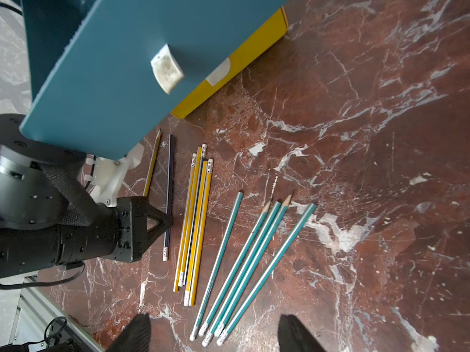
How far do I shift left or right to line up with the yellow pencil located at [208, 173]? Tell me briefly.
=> My estimate is 0.9 cm to the left.
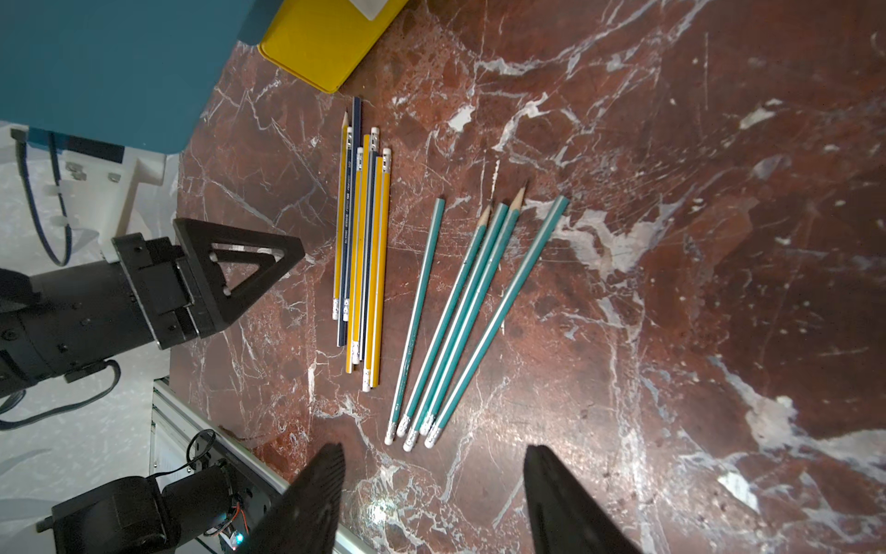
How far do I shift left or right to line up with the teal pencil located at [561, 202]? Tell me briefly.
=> My estimate is 7.4 cm to the right.
